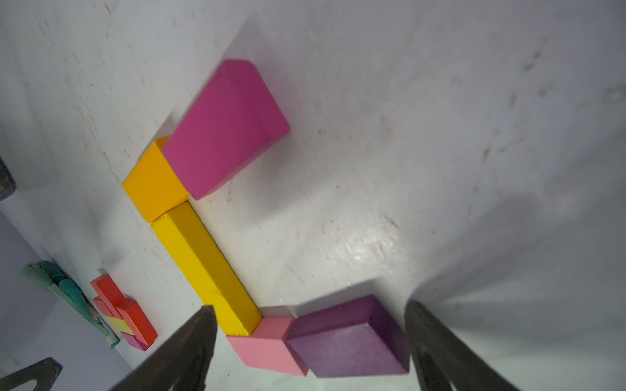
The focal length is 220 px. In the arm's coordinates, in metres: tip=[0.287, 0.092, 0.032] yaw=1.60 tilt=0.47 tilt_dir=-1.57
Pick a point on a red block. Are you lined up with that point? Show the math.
Red block: pixel (129, 308)
Spot straight below the gripper: (329, 280)
Gap right in the picture: about -0.264 m
Gap up in the picture: about -0.163 m
Picture right, in the arm's axes = (cos(yaw), sin(yaw)) = (cos(1.60), sin(1.60)) = (-0.029, 1.000)
Picture up, in the arm's axes = (-sin(yaw), cos(yaw)) = (-1.000, -0.029)
Move = gap right * picture right + gap up * picture up = -0.264 * (-0.029, 1.000) + (-0.163) * (-1.000, -0.029) = (0.171, -0.259) m
New position = tip + move = (0.287, 0.092) + (0.171, -0.259) = (0.458, -0.167) m
Distance to move = sqrt(0.171^2 + (-0.259)^2) = 0.310 m
Lined up (within 0.02 m)? 0.310 >= 0.02, so no
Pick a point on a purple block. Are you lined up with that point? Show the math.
Purple block: pixel (346, 340)
Spot straight below the gripper: (329, 280)
Gap right in the picture: about 0.016 m
Gap up in the picture: about -0.015 m
Picture right, in the arm's axes = (cos(yaw), sin(yaw)) = (cos(1.60), sin(1.60)) = (-0.029, 1.000)
Picture up, in the arm's axes = (-sin(yaw), cos(yaw)) = (-1.000, -0.029)
Move = gap right * picture right + gap up * picture up = 0.016 * (-0.029, 1.000) + (-0.015) * (-1.000, -0.029) = (0.015, 0.016) m
New position = tip + move = (0.287, 0.092) + (0.015, 0.016) = (0.302, 0.108) m
Distance to move = sqrt(0.015^2 + 0.016^2) = 0.022 m
Lined up (within 0.02 m)? 0.022 >= 0.02, so no
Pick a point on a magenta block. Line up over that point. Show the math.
Magenta block: pixel (233, 123)
Spot straight below the gripper: (329, 280)
Gap right in the picture: about -0.033 m
Gap up in the picture: about 0.073 m
Picture right, in the arm's axes = (cos(yaw), sin(yaw)) = (cos(1.60), sin(1.60)) = (-0.029, 1.000)
Picture up, in the arm's axes = (-sin(yaw), cos(yaw)) = (-1.000, -0.029)
Move = gap right * picture right + gap up * picture up = -0.033 * (-0.029, 1.000) + 0.073 * (-1.000, -0.029) = (-0.072, -0.035) m
New position = tip + move = (0.287, 0.092) + (-0.072, -0.035) = (0.215, 0.057) m
Distance to move = sqrt((-0.072)^2 + (-0.035)^2) = 0.080 m
Lined up to begin with (within 0.02 m)? 0.080 >= 0.02, so no
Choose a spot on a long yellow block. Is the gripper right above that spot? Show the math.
Long yellow block: pixel (179, 228)
Spot straight below the gripper: (329, 280)
Gap right in the picture: about -0.089 m
Gap up in the picture: about 0.012 m
Picture right, in the arm's axes = (cos(yaw), sin(yaw)) = (cos(1.60), sin(1.60)) = (-0.029, 1.000)
Picture up, in the arm's axes = (-sin(yaw), cos(yaw)) = (-1.000, -0.029)
Move = gap right * picture right + gap up * picture up = -0.089 * (-0.029, 1.000) + 0.012 * (-1.000, -0.029) = (-0.009, -0.089) m
New position = tip + move = (0.287, 0.092) + (-0.009, -0.089) = (0.278, 0.003) m
Distance to move = sqrt((-0.009)^2 + (-0.089)^2) = 0.089 m
Lined up (within 0.02 m)? 0.089 >= 0.02, so no
